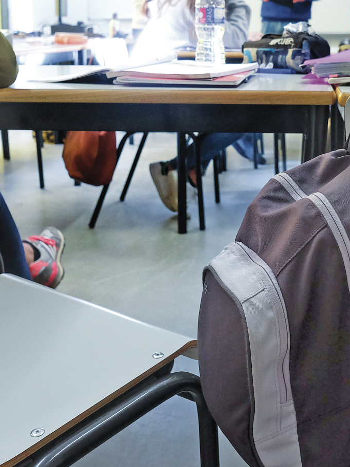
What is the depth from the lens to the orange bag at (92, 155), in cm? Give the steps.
Edge pixels: (92, 131), (93, 185)
Actual span across the view ≈ 23.6 cm
Span in the image = √((93 - 92)² + (185 - 131)²) = 54 px
Focal length ≈ 610 px
Distance from the camera = focal length · actual span / span in the image = 610 · 23.6 / 54 = 266.6 cm
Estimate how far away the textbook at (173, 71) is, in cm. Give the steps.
Edge pixels: (113, 70), (254, 69)
Actual span across the view ≈ 29.2 cm
Span in the image = √((254 - 113)² + (70 - 69)²) = 141 px
Distance from the camera = focal length · actual span / span in the image = 610 · 29.2 / 141 = 126.3 cm
